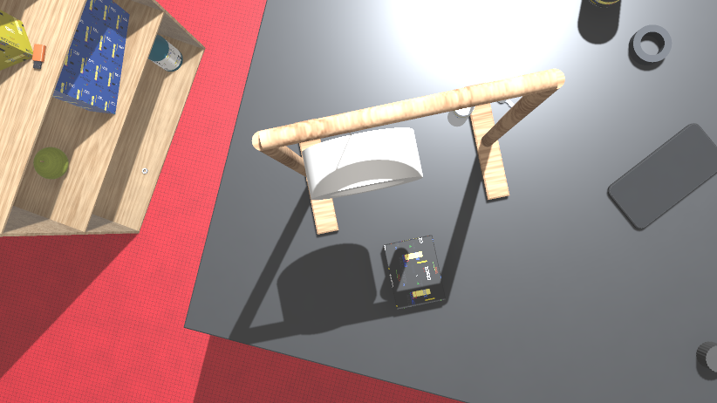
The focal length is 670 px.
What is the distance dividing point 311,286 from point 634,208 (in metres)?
0.457

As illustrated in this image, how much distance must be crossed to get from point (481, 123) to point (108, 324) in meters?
1.223

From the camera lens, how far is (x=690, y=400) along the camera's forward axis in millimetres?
904

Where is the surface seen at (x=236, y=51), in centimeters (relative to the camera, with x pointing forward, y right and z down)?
(173.2, -31.6, -38.8)

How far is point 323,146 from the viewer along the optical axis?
622 millimetres

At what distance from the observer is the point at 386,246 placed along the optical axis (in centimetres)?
90.8

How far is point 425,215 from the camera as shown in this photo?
0.932m

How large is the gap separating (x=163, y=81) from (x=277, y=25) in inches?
34.45

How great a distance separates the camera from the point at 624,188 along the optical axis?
911mm

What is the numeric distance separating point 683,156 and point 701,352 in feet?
0.869

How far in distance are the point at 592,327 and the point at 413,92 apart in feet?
1.344

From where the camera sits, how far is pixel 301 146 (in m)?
0.933

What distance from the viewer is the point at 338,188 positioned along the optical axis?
0.616 metres

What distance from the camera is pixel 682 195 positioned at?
907 mm

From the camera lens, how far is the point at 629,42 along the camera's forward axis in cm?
92.5

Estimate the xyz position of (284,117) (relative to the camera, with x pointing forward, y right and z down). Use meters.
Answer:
(0.948, -0.105, -0.120)

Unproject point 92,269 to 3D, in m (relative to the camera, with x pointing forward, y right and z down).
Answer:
(1.730, -0.692, 0.178)

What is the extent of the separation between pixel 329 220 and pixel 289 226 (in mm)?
60
